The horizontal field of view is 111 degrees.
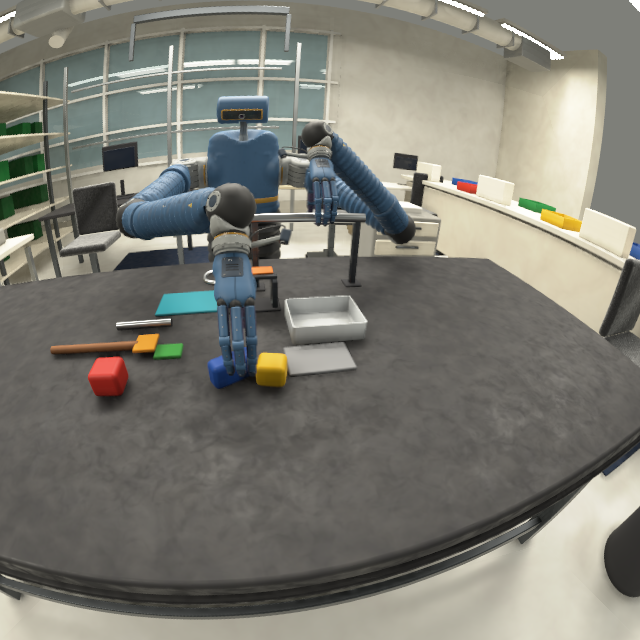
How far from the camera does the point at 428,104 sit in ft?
16.104

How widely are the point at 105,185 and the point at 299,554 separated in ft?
9.767

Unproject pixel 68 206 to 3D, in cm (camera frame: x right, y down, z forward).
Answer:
(-273.5, -123.4, 271.3)

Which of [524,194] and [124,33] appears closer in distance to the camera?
[124,33]

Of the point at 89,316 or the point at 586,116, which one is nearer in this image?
the point at 89,316

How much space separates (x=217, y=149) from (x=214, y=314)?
31.13 inches

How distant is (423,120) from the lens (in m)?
5.059

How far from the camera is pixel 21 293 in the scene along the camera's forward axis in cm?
83.4

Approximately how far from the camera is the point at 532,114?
4443mm

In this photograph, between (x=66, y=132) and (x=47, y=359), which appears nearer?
(x=47, y=359)

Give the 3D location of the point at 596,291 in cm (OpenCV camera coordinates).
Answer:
(185.9, -19.2, 166.8)

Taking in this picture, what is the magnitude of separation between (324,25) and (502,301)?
221.09 inches

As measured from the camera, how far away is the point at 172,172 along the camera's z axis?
1.057m

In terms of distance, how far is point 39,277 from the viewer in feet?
9.391

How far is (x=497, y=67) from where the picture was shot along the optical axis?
462.4 centimetres

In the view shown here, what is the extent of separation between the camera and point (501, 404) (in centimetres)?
54.2

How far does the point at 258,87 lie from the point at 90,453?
5547 millimetres

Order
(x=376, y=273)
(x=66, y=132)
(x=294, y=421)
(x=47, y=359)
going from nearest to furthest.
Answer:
(x=294, y=421)
(x=47, y=359)
(x=376, y=273)
(x=66, y=132)

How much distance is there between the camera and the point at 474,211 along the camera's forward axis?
2899 millimetres

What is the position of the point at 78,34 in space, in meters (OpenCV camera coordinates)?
(-3.981, -4.706, 2.888)

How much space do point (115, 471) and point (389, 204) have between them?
97.9 centimetres

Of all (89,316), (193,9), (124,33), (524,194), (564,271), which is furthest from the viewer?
(524,194)

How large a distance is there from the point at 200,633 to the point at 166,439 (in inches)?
32.14
